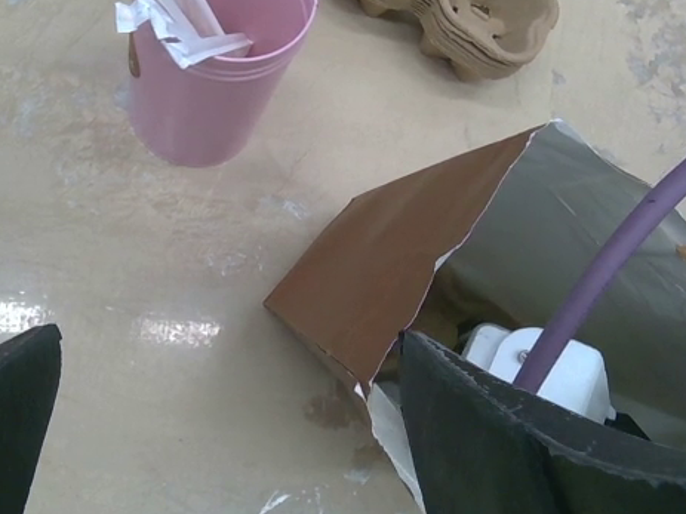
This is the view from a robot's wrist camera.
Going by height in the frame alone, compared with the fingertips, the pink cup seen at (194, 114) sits higher.
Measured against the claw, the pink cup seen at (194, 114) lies left.
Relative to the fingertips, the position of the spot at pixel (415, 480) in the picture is lower.
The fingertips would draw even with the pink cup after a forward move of 240 mm.
